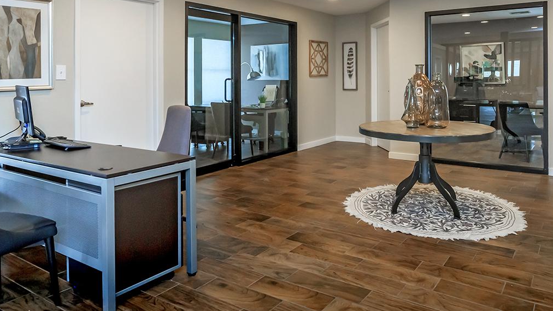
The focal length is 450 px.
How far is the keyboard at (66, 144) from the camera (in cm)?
313.1
